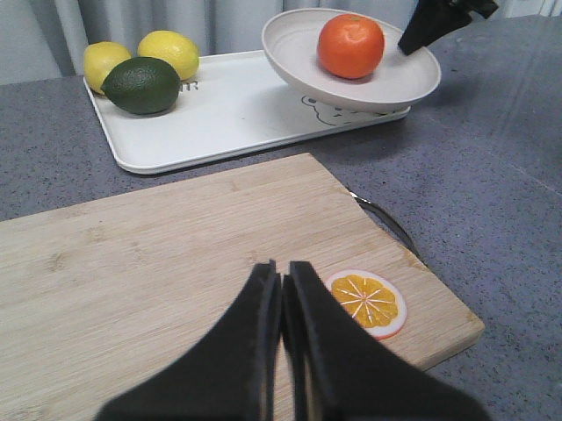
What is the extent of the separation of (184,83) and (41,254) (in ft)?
1.154

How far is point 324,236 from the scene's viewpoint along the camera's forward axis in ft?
1.162

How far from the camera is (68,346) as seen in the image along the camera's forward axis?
263 millimetres

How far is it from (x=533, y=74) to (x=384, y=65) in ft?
1.201

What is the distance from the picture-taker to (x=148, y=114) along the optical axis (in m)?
0.529

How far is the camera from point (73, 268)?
311 mm

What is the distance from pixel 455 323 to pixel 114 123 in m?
0.416

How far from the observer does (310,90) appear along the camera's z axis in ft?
1.391

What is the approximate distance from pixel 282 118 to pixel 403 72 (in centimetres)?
15.3

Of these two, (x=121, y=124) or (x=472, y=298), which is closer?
(x=472, y=298)

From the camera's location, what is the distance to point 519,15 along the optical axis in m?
1.031

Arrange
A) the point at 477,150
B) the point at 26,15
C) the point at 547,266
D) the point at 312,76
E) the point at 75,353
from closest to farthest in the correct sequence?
the point at 75,353 < the point at 547,266 < the point at 312,76 < the point at 477,150 < the point at 26,15

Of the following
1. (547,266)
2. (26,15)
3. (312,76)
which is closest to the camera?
(547,266)

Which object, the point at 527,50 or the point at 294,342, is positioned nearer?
the point at 294,342

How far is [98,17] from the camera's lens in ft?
2.024

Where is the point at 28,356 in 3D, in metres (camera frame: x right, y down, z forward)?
(-0.149, 0.098, 0.256)

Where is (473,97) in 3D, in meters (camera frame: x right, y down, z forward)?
(0.280, -0.136, 0.633)

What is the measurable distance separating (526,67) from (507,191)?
1.370ft

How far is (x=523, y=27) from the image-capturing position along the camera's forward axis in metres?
0.949

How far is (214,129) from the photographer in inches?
20.04

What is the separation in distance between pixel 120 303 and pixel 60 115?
1.064 feet

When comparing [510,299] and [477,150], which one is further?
[477,150]

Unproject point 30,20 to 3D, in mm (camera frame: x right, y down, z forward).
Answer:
(-322, -218, 555)
